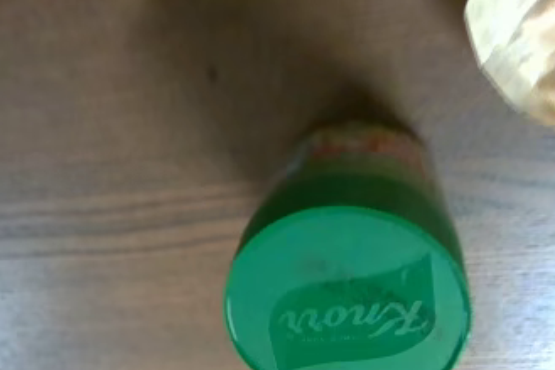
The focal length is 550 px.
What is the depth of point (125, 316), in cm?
26.5
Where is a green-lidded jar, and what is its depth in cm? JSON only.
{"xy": [344, 301], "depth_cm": 14.3}
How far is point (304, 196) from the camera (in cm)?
14.1
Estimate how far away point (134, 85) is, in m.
0.21
